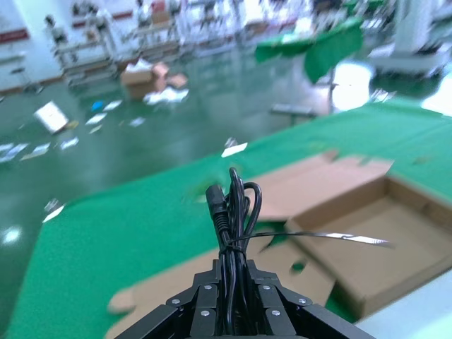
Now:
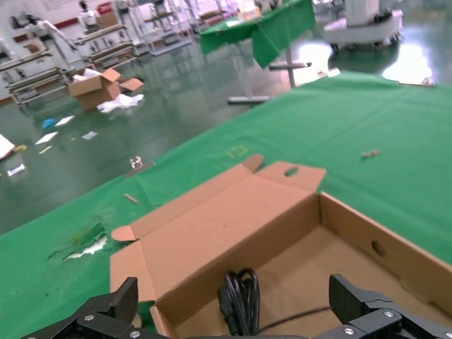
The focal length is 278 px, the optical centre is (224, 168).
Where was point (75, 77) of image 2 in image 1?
[127, 67]
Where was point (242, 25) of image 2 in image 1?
[299, 41]
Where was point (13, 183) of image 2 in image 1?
[64, 156]
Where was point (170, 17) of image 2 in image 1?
[218, 22]
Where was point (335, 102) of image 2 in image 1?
[393, 120]
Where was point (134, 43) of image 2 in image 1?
[180, 42]
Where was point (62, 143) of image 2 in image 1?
[110, 126]
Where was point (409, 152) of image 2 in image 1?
[451, 161]
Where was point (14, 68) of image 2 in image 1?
[69, 52]
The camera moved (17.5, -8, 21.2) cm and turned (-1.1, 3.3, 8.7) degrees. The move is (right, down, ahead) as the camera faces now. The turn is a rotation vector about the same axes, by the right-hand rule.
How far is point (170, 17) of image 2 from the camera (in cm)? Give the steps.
In image 1: (218, 22)
Lens distortion: small
Without the rotation = (218, 22) rotated by (1.1, -3.3, -8.7) degrees = (179, 18)
Disparity in x = 179 − 170 = 9 px, too small to triangulate
Depth ≈ 667.3 cm
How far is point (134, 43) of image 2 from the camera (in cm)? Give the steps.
In image 1: (180, 42)
Lens distortion: small
Without the rotation = (180, 42) rotated by (1.1, -3.3, -8.7) degrees = (144, 43)
Disparity in x = 144 − 134 = 10 px
Pixels from centre = 144 − 224 = -80 px
Depth = (focal length × move right − pixels from centre × move ahead) ÷ disparity = (278 × 17.5 − (-80) × 21.2) ÷ 10 = (4865 − (-1696)) ÷ 10 = 6561 ÷ 10 = 656.1 cm
